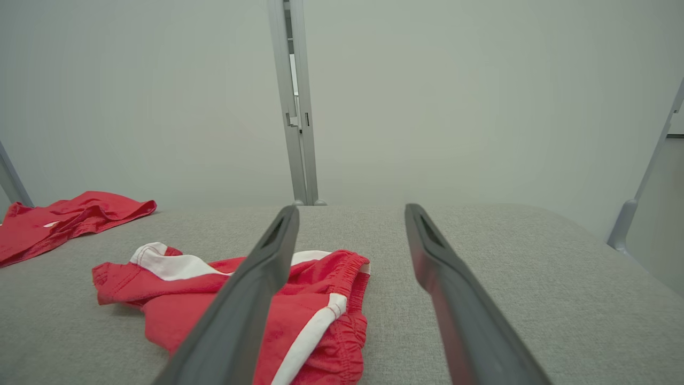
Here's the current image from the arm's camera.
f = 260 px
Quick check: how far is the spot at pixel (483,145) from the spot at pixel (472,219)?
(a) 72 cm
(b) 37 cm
b
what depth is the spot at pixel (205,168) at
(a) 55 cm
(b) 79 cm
b
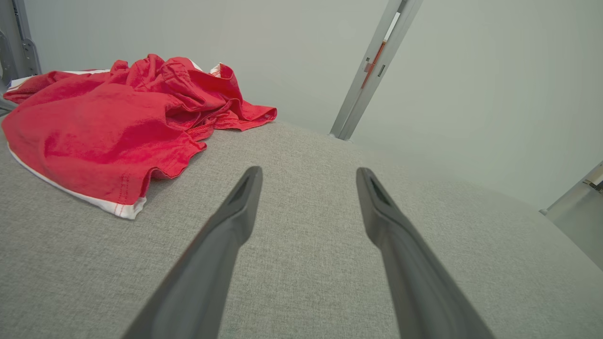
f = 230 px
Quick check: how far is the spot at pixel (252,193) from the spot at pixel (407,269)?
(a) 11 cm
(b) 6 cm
b
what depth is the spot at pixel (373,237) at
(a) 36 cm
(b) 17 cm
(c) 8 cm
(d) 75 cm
c
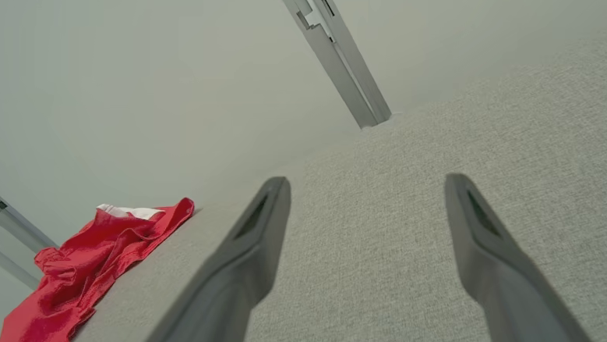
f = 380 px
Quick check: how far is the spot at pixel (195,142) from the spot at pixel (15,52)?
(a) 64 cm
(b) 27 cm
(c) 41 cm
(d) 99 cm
c
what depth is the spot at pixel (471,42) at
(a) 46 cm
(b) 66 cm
b
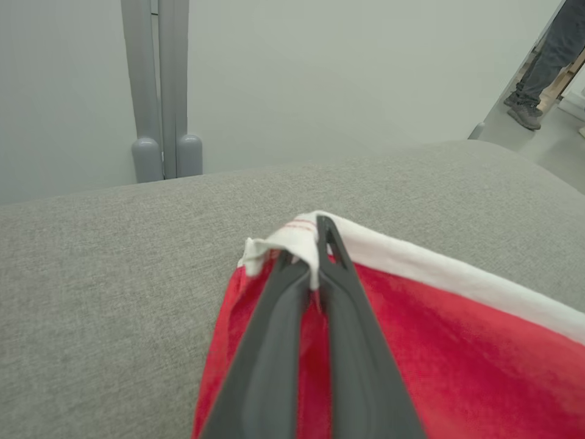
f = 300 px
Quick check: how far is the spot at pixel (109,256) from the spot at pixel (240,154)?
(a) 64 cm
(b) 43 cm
b
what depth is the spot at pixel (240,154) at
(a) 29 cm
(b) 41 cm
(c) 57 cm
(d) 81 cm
c
